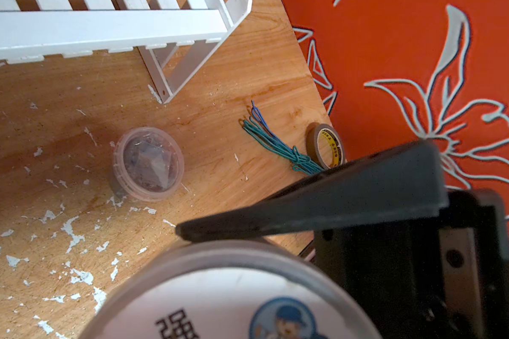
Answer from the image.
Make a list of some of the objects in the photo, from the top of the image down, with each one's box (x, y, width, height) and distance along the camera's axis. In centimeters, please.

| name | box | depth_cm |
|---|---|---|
| green wire bundle | [241, 101, 83, 74] | 47.0 |
| tape roll | [306, 123, 39, 45] | 58.5 |
| small clear plastic container | [110, 127, 74, 75] | 28.1 |

